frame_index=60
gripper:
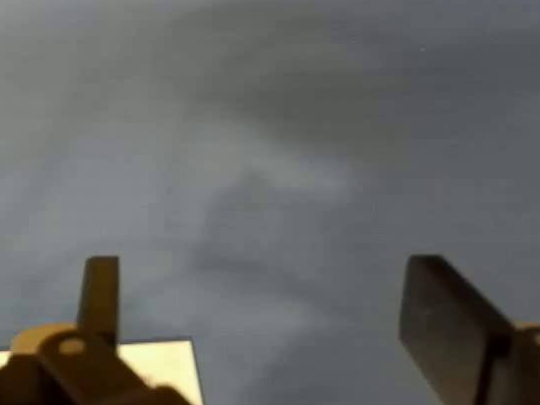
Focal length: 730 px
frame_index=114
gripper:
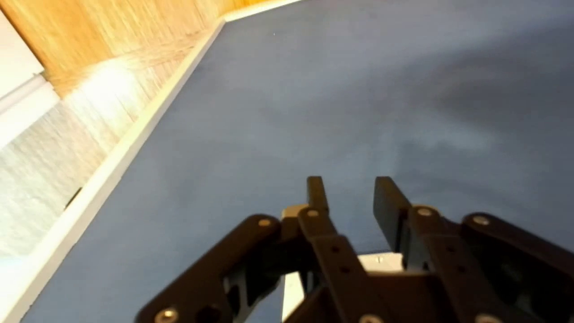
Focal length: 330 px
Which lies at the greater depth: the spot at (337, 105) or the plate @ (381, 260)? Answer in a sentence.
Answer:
My answer is the spot at (337, 105).
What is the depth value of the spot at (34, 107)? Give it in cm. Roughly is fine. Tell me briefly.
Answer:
About 145 centimetres from the camera.
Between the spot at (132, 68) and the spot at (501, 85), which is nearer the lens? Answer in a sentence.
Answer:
The spot at (501, 85) is nearer.
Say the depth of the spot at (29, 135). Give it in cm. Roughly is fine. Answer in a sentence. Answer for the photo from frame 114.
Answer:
I'd estimate 167 centimetres.
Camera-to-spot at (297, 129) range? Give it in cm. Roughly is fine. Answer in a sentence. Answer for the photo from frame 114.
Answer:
The depth is 47 centimetres.
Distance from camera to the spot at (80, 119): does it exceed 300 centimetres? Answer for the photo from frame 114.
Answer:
No
